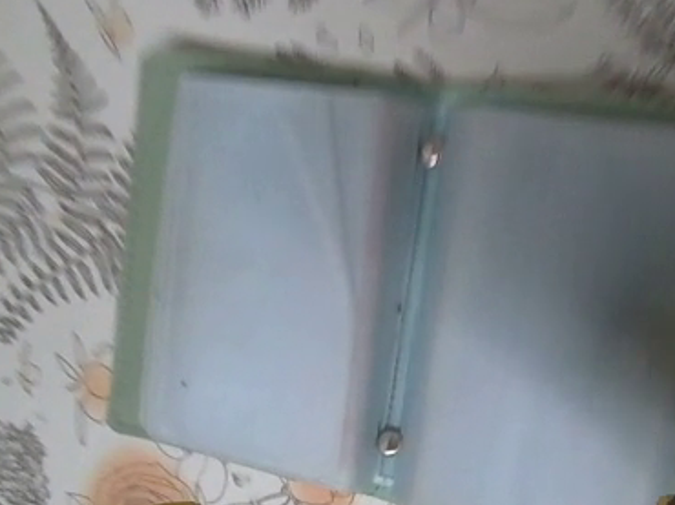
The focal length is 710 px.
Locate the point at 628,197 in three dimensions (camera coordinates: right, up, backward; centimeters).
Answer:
(5.7, 1.1, -13.4)

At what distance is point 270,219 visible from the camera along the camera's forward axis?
17.8 cm

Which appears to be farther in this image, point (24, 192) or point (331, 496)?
point (24, 192)

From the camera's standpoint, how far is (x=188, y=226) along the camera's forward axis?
0.187 metres

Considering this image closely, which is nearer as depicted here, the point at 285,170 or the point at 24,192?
the point at 285,170

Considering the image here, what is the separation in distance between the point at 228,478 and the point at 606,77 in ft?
0.469

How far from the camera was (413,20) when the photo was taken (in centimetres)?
17.1

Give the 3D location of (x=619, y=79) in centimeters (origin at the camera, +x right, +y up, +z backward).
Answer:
(6.3, 3.9, -15.4)

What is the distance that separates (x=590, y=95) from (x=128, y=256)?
0.429 feet

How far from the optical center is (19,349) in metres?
0.224

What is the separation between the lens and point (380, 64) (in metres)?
0.175

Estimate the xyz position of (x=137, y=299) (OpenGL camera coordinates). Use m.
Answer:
(-0.055, -0.013, -0.206)

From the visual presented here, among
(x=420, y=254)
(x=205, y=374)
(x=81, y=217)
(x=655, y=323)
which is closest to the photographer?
(x=655, y=323)

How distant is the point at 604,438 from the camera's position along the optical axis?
141 millimetres

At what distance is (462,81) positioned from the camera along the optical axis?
6.59 inches

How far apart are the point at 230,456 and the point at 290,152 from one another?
0.077 m

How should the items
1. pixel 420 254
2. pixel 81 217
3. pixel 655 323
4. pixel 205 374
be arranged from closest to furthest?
1. pixel 655 323
2. pixel 420 254
3. pixel 205 374
4. pixel 81 217

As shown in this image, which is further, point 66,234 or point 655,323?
point 66,234

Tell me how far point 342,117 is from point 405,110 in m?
0.016

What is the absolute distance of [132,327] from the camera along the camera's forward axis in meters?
0.208

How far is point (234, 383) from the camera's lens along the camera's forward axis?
181 mm

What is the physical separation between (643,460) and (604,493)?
0.45 inches

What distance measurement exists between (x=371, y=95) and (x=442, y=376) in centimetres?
6.8
